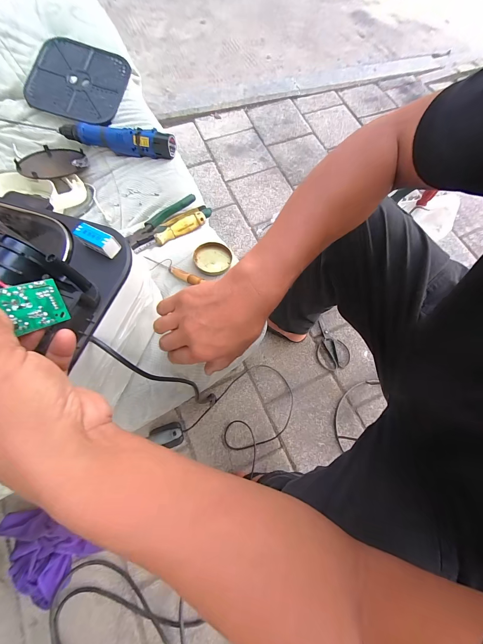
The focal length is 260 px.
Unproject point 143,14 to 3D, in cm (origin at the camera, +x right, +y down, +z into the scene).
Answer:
(-49.2, -155.2, 131.4)

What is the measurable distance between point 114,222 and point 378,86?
1.564 meters

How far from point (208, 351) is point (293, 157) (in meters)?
1.150

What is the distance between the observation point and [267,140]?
115.9 cm

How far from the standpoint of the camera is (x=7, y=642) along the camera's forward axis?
592mm

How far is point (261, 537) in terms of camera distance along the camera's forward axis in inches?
7.24

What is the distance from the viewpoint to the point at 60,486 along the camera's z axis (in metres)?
0.148

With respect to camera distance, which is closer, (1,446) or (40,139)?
(1,446)

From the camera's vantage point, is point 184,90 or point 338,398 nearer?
point 338,398

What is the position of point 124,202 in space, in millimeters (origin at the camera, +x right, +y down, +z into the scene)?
(-258, -264, 575)

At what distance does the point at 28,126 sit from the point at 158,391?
703mm

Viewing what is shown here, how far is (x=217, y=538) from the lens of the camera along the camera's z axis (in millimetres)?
173

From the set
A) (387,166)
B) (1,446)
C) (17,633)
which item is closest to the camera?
(1,446)

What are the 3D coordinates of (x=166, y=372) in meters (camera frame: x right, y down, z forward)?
(-0.122, 0.082, 0.422)

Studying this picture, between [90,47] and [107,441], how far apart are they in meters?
0.944

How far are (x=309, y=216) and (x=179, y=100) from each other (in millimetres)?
1248

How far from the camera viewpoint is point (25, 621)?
2.035 ft

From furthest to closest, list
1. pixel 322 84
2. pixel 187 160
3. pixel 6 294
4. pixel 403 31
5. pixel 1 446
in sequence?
pixel 403 31 → pixel 322 84 → pixel 187 160 → pixel 6 294 → pixel 1 446

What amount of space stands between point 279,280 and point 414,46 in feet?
6.937

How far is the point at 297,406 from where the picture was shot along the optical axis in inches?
32.16

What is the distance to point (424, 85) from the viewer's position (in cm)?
134.9

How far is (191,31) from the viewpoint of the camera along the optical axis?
1293mm

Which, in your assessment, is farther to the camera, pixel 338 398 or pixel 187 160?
pixel 187 160
